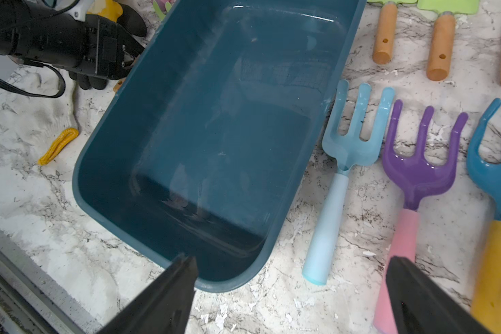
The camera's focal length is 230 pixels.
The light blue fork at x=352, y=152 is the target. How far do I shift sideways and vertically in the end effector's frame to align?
7.4 centimetres right / 3.6 centimetres down

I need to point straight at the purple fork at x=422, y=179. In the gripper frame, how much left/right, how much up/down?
13.9 centimetres right / 4.7 centimetres down

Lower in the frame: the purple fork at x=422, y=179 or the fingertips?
The fingertips

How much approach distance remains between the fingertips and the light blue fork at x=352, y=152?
Approximately 16.5 centimetres

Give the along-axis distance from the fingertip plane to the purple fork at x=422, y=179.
Approximately 13.2 centimetres

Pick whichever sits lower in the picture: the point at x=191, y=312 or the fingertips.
The point at x=191, y=312

